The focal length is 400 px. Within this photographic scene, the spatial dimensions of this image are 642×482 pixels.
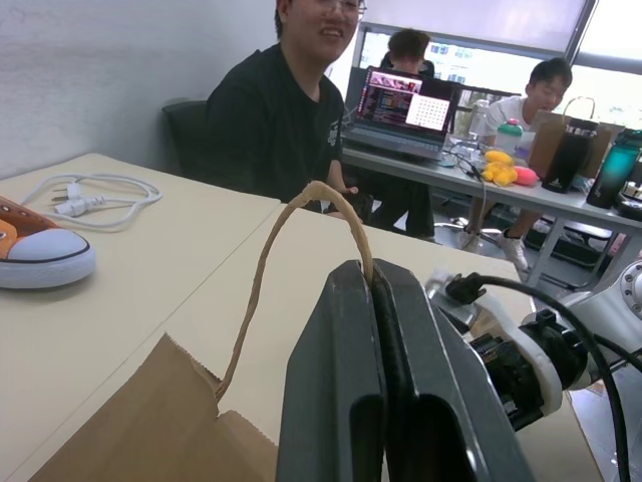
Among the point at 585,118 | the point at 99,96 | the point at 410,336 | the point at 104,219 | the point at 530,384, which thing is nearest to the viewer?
the point at 410,336

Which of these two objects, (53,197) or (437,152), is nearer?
(53,197)

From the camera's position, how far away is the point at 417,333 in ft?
0.22

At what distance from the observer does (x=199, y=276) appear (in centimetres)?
47.3

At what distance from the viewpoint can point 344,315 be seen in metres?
0.07

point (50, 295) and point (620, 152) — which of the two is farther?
point (620, 152)

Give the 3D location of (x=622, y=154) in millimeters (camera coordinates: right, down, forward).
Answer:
(792, -232, 1029)

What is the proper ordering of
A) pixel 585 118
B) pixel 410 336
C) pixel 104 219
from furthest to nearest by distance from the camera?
pixel 585 118
pixel 104 219
pixel 410 336

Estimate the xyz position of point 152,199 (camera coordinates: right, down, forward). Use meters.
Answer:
(-0.266, -0.068, 0.624)

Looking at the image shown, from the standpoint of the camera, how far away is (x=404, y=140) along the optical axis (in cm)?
131.4

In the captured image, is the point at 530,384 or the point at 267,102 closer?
the point at 530,384

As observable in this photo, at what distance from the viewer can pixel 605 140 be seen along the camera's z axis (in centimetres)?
109.7

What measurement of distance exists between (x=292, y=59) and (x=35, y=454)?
868 mm

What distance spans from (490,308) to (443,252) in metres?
0.42

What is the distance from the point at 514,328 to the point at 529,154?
115.8cm

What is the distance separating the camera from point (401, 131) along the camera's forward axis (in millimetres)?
1347

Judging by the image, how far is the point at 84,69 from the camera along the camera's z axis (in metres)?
0.73

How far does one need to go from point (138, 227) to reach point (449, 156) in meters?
1.06

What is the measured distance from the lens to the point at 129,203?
61.5 cm

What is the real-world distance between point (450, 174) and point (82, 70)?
36.51 inches

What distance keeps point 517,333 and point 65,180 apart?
2.314 ft

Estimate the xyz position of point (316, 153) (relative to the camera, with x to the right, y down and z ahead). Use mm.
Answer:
(-12, -228, 1012)

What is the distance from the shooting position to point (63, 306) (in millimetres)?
378
